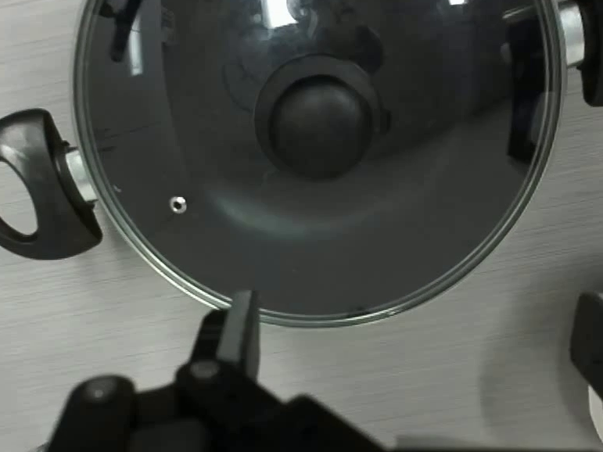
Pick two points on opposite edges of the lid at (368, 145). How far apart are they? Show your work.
True size: about 24.3 cm
Edges: (80, 145), (550, 145)
Apparent size = 550 - 80 = 470 px
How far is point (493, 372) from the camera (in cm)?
47.7
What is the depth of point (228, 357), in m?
0.123
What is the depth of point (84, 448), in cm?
9.3
